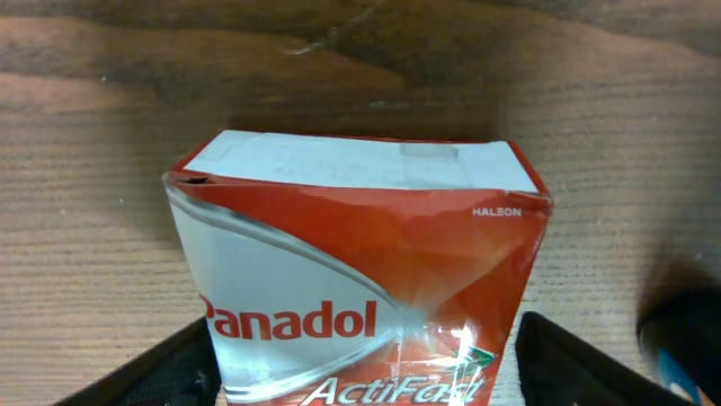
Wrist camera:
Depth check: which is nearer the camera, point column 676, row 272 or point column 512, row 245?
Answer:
point column 512, row 245
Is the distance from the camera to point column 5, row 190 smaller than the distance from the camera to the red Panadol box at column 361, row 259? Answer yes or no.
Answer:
no
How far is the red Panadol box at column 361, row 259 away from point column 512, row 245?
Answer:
1.1 inches
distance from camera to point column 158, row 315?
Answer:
4.7 inches
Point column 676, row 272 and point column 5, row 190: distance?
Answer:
7.9 inches
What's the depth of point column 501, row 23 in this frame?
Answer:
3.3 inches
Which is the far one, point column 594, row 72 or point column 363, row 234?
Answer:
point column 594, row 72
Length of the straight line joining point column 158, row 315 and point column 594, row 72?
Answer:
5.7 inches
